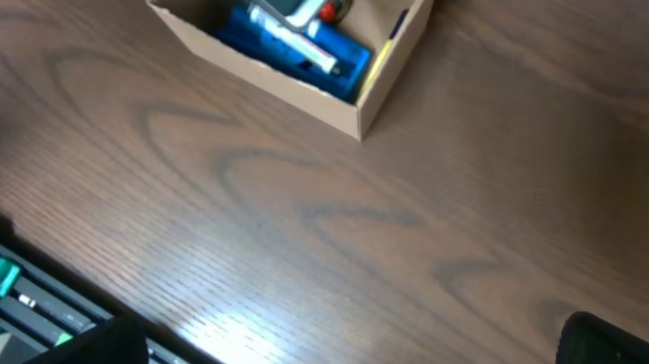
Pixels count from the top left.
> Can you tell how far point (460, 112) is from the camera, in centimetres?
I'd say 41.4 centimetres.
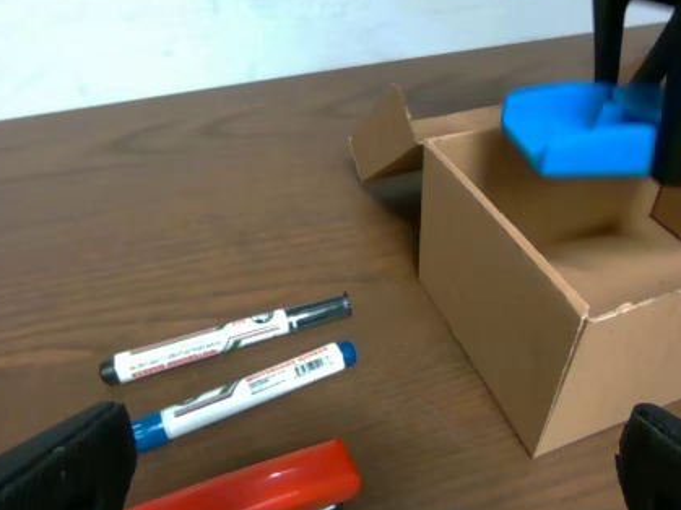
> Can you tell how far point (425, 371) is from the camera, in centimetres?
I'd say 28.7 centimetres.
